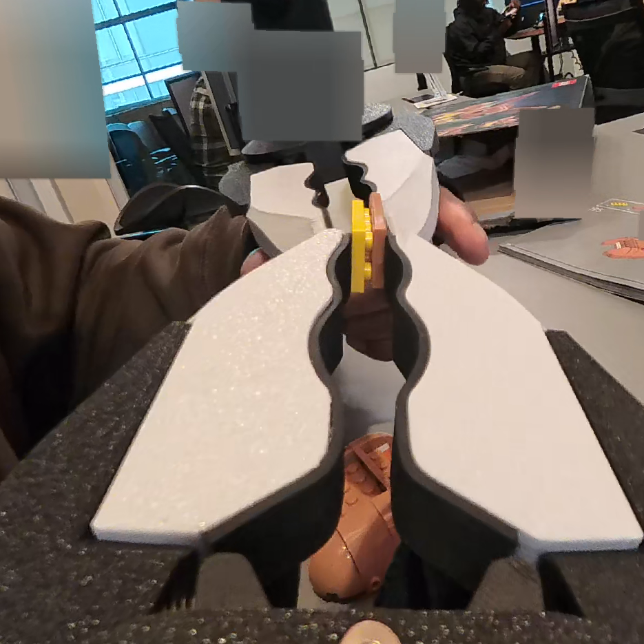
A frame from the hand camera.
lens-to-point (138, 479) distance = 74 mm
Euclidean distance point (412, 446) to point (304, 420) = 16 mm
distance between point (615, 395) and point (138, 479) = 68 mm
